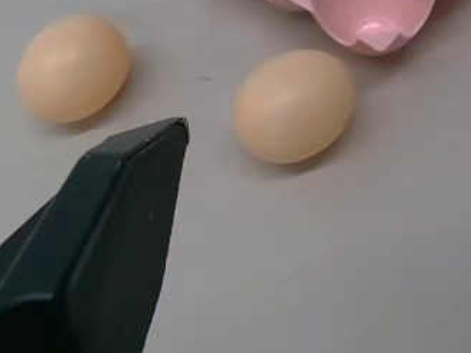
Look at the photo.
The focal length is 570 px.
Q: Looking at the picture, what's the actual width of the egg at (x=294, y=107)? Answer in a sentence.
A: The egg at (x=294, y=107) measures 1.8 in across.
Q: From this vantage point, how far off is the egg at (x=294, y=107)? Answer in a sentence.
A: The camera sees the egg at (x=294, y=107) at a depth of 7.6 in.
